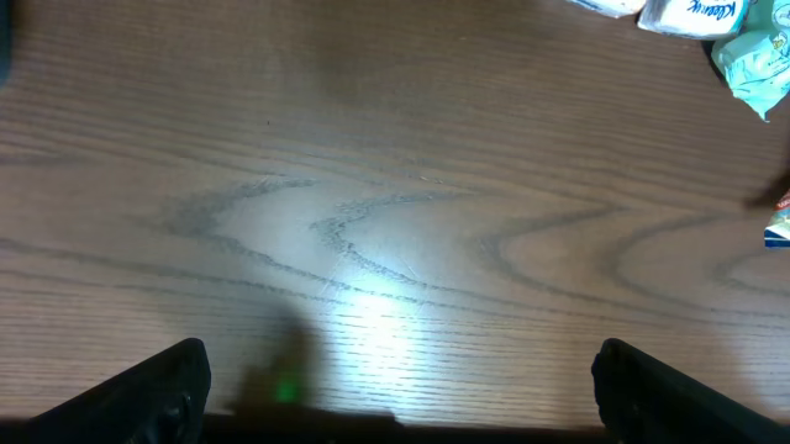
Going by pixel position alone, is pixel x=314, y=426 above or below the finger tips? below
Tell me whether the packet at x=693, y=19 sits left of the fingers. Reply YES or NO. NO
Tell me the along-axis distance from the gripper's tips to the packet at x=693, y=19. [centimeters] 18.7 cm
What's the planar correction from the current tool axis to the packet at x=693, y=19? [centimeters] 17.1 cm to the right and 7.7 cm up
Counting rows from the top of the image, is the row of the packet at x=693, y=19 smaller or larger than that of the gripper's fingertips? smaller
